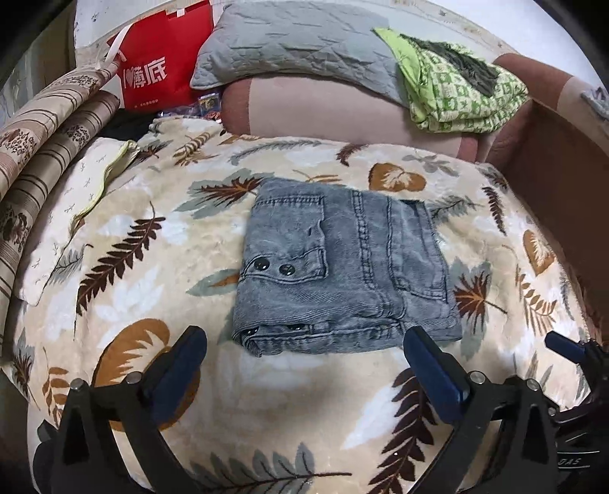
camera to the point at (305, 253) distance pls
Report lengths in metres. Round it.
0.22 metres
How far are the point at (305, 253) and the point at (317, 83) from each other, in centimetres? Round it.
52 centimetres
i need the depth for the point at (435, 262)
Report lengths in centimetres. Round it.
25 centimetres
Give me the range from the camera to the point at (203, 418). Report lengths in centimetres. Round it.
15 centimetres
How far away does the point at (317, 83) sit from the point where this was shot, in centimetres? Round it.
48 centimetres
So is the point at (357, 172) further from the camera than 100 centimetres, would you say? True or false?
False
